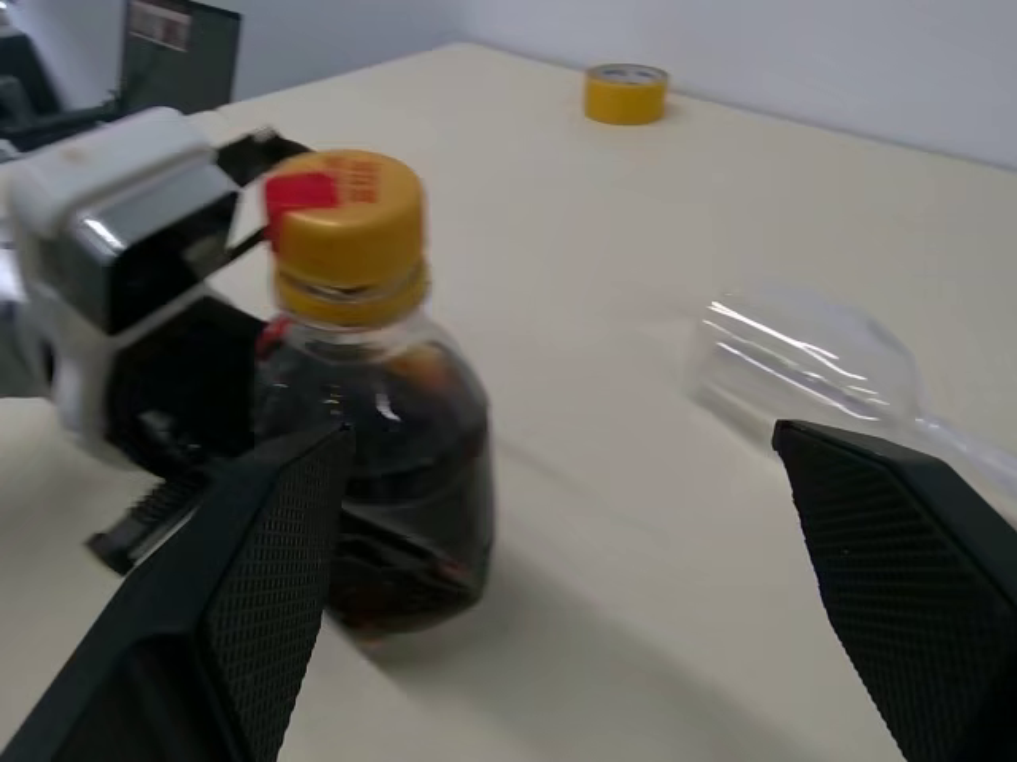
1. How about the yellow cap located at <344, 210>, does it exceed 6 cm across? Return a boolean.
false
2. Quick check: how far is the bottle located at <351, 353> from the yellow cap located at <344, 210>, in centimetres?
Just about 3.2 cm.
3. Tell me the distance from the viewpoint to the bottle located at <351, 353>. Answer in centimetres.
The camera is 13.7 cm from the bottle located at <351, 353>.
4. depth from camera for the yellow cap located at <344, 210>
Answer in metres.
Looks like 0.119 m.
